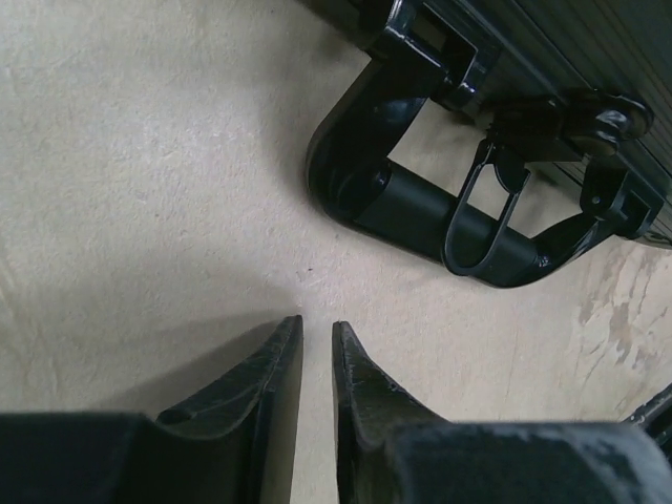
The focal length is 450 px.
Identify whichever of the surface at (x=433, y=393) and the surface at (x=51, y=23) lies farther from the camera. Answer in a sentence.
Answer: The surface at (x=433, y=393) lies farther out.
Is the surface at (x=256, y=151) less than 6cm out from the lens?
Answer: No.
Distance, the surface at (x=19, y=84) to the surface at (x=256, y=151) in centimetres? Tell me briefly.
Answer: Straight line: 6.1cm.
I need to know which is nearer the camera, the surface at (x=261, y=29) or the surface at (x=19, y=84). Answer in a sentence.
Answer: The closer one is the surface at (x=19, y=84).
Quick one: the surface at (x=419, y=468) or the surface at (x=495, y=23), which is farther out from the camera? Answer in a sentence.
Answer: It's the surface at (x=495, y=23).
